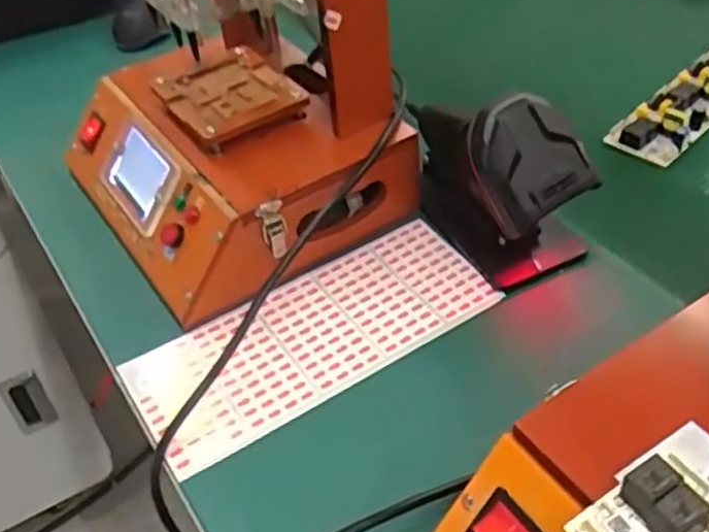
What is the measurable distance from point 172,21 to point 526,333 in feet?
1.099

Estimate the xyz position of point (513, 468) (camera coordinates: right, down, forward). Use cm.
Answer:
(7.5, 9.6, 36.3)

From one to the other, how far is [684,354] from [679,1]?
2.979ft

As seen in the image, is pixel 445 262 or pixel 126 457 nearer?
pixel 445 262

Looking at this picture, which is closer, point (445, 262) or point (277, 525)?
point (277, 525)

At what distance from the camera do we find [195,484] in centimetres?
46.8

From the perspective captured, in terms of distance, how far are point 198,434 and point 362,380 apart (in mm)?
110

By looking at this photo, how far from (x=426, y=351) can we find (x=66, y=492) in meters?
0.836

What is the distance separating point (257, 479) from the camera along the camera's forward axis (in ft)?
1.606

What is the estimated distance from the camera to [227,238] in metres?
0.526

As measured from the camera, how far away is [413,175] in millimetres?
596

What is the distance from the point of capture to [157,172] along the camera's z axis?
0.593m

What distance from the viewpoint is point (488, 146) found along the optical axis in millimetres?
499

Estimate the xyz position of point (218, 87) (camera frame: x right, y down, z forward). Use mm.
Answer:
(-108, -143, 619)

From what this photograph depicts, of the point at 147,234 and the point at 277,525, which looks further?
the point at 147,234

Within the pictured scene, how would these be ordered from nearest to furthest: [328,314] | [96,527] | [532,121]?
[532,121] → [328,314] → [96,527]

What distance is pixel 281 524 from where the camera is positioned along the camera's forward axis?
0.504 metres

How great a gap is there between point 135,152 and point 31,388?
55.2 cm

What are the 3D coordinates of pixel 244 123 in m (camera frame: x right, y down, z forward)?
(-0.081, -0.106, 0.574)

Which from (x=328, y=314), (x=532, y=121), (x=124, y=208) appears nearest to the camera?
(x=532, y=121)

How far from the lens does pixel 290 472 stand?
500 millimetres

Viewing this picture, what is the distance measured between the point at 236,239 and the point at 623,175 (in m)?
0.353

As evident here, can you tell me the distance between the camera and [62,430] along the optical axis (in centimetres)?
110.4
